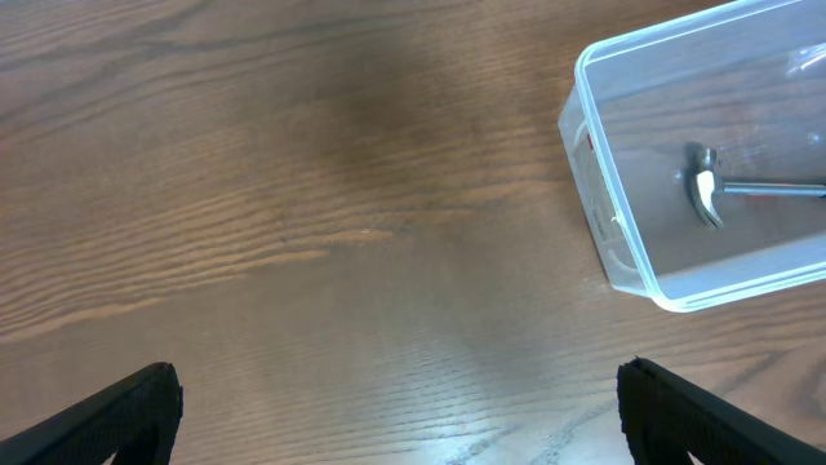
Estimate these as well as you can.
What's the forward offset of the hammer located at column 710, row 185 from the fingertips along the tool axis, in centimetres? 27.1 centimetres from the fingertips.
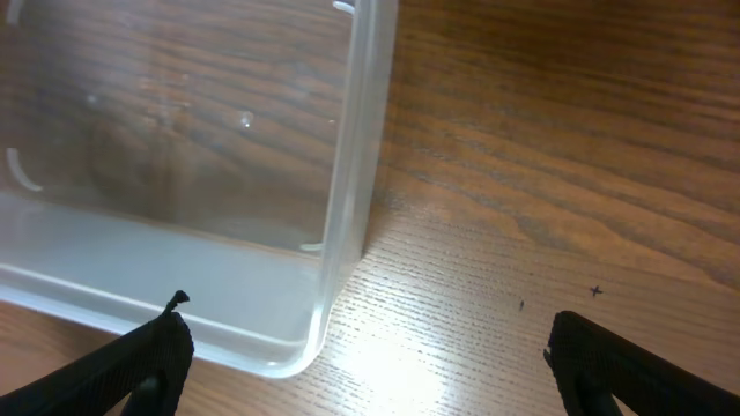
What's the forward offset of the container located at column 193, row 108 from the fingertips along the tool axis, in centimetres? 17.7 centimetres from the fingertips.
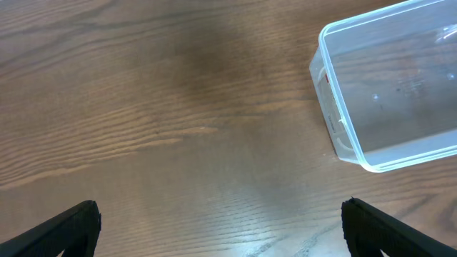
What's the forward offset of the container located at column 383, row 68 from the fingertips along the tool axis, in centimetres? 30.2 centimetres from the fingertips.
